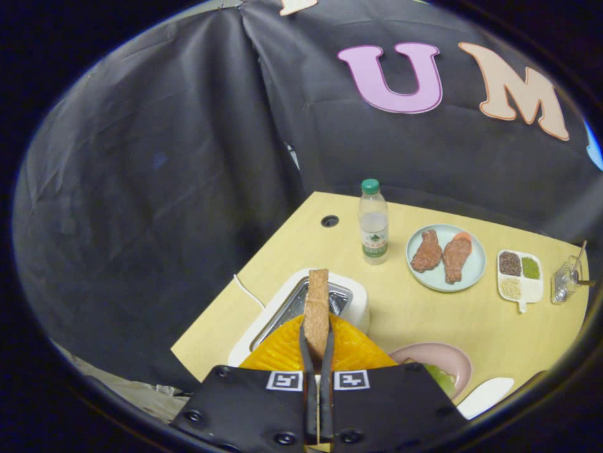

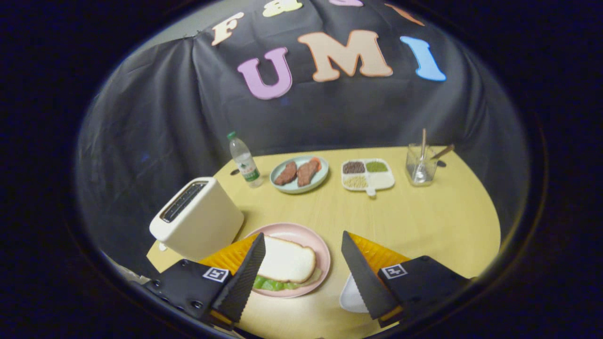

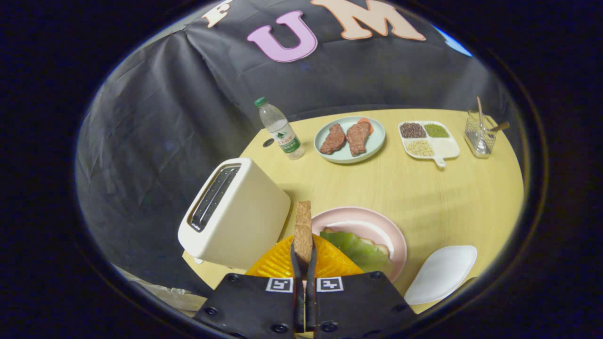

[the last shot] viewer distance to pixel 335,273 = 77 mm
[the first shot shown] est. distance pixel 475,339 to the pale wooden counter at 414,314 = 154 mm
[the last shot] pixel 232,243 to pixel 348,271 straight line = 200 mm
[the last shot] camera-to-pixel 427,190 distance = 237 mm
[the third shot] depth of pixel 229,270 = 270 mm
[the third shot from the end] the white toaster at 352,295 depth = 241 mm
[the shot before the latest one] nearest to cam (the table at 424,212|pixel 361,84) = the table at 424,212
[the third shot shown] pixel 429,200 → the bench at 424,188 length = 32 mm
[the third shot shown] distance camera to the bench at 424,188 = 243 mm
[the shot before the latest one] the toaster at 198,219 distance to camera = 252 mm
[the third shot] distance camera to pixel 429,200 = 222 mm
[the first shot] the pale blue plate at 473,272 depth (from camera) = 333 mm
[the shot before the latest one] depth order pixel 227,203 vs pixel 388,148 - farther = pixel 388,148
